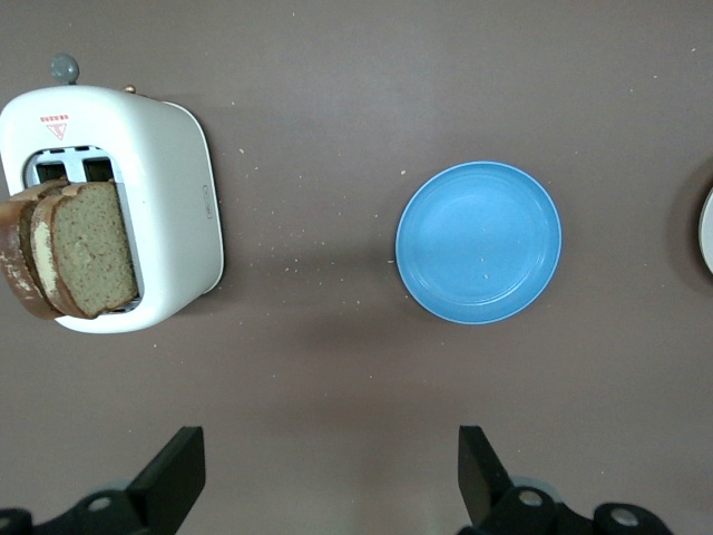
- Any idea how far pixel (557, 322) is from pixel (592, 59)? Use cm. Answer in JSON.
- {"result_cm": 31.9}
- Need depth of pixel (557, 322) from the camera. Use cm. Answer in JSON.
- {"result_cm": 56.6}
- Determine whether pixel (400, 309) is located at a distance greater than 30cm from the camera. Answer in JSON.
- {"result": true}
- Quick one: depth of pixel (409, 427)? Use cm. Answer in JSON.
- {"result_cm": 60.9}
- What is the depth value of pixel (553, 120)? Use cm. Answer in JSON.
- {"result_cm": 50.5}
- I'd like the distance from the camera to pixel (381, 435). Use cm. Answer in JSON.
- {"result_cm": 61.3}
